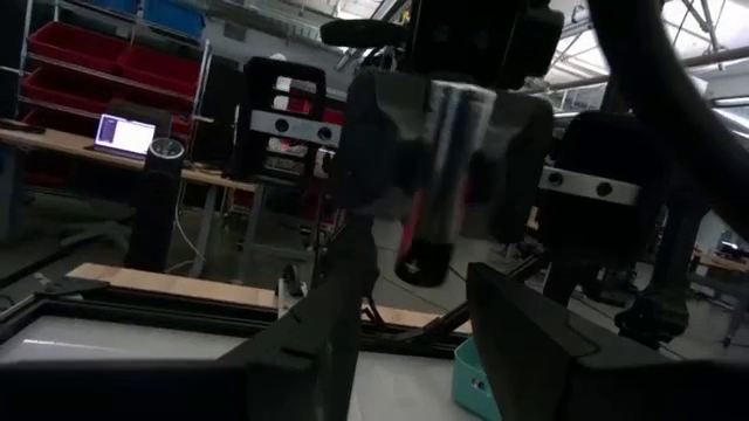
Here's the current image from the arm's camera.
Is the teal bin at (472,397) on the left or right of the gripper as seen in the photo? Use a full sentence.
Relative to my fingers, the teal bin at (472,397) is on my right.
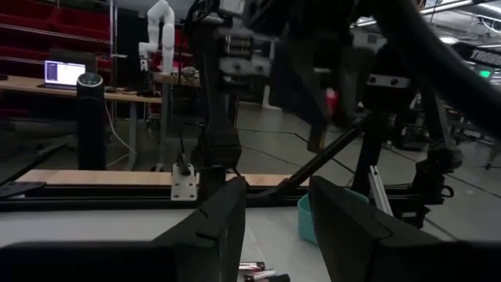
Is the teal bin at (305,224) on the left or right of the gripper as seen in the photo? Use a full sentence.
Relative to my fingers, the teal bin at (305,224) is on my right.
